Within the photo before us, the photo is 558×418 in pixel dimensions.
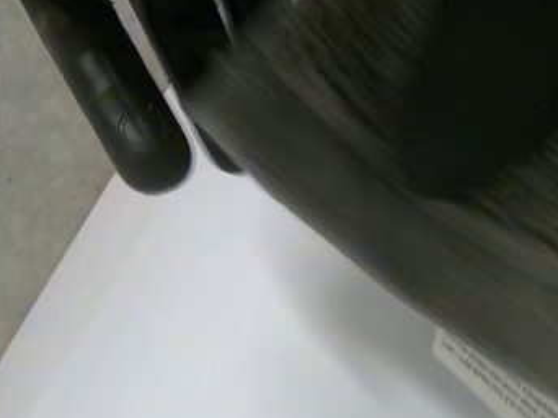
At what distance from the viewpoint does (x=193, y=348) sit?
34.8 cm

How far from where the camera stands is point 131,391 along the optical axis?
1.212 feet

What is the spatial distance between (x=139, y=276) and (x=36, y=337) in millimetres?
136

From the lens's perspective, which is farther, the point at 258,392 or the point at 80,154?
the point at 80,154

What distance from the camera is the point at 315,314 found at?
0.973ft

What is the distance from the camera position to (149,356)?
37.4 cm

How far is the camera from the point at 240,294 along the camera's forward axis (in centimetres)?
34.2

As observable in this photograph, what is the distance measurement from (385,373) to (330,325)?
41 mm

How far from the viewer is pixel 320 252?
1.031 ft

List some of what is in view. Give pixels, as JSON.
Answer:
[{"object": "white label", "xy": [516, 407]}]

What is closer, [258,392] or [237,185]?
[258,392]

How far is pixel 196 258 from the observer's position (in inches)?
15.28

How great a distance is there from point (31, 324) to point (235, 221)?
244 mm

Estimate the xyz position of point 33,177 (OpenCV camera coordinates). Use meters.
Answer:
(-0.198, -0.026, 0.533)

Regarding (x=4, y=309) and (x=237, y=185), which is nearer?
(x=237, y=185)

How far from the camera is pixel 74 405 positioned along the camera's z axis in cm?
40.8

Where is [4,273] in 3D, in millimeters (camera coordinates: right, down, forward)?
(-224, 52, 544)

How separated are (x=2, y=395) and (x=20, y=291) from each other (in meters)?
0.09
